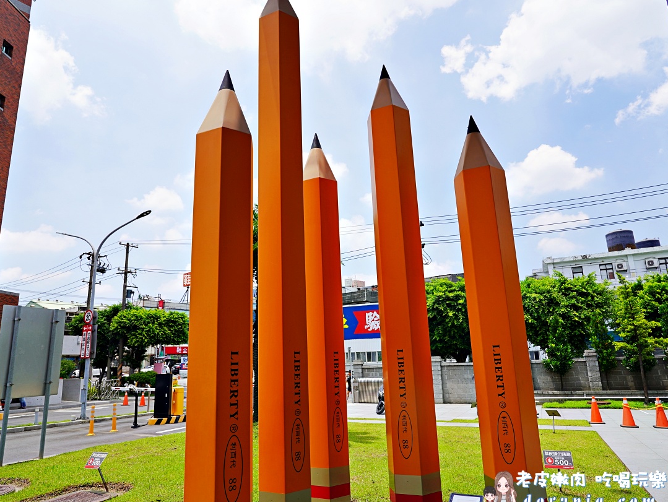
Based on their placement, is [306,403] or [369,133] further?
[369,133]

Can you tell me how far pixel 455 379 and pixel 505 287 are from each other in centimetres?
2036

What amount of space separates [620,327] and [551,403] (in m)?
5.83

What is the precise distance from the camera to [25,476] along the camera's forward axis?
9.10 metres

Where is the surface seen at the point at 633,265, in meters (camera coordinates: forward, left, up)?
(52.21, -35.17, -1.64)

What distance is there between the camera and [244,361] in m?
4.29

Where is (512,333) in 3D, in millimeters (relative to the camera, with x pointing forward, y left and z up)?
(5608, -2276, -1054)

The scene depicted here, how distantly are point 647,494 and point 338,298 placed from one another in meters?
6.10

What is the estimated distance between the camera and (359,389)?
84.5 feet

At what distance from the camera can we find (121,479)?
28.4ft

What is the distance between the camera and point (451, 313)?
32.0 metres

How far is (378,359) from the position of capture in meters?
36.9

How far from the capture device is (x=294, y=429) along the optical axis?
469 cm

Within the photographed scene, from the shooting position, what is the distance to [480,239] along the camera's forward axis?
587cm

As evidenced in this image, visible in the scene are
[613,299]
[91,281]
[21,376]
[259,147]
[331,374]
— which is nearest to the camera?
[259,147]

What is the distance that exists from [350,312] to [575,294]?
48.4 feet

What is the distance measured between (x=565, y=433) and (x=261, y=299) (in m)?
12.8

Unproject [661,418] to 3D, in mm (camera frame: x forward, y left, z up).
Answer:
(14428, -10602, -5409)

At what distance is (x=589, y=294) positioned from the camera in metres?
28.6

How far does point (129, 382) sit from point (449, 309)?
29917 millimetres

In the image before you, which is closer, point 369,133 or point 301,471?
point 301,471

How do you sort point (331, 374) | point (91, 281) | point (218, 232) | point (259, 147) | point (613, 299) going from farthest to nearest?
point (613, 299) → point (91, 281) → point (331, 374) → point (259, 147) → point (218, 232)
